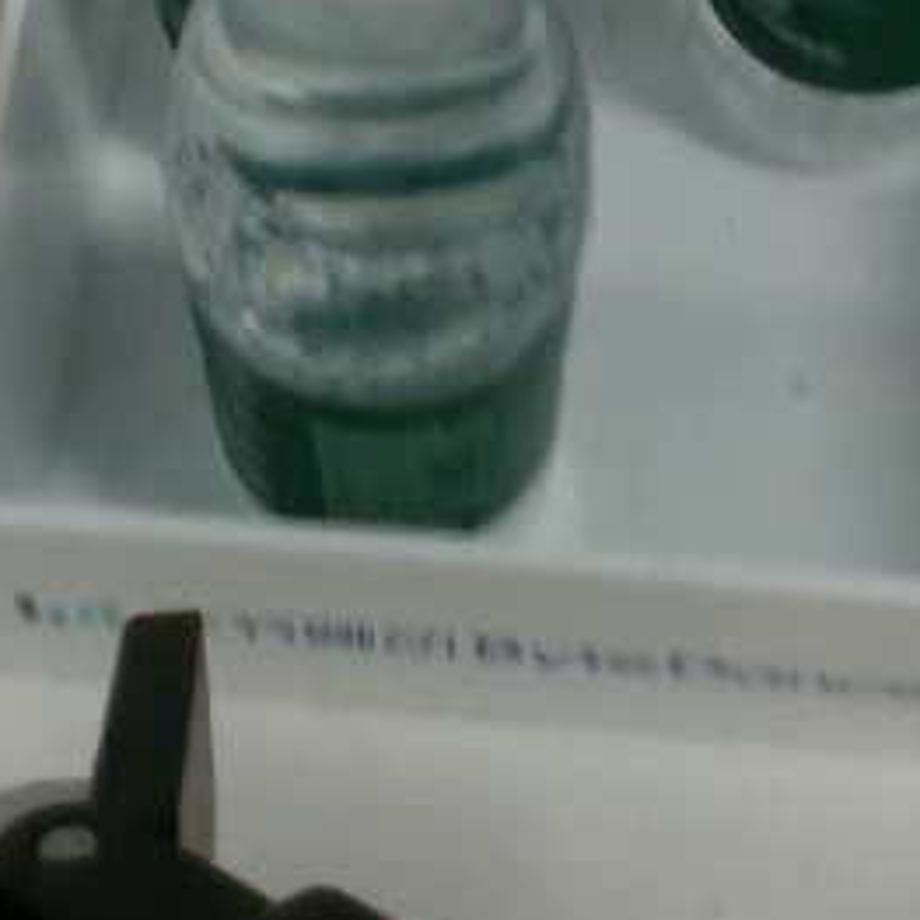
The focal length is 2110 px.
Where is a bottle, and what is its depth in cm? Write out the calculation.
Position in the image: (379, 89)
Edge pixels: (169, 108), (585, 108)
Span in the image = 585 - 169 = 416 px
Real span ~ 5.4 cm
Distance = focal length * real span / span in the image = 2110 * 5.4 / 416 = 27.4 cm
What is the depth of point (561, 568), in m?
0.303
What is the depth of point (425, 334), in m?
0.292
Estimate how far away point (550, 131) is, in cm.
26.9
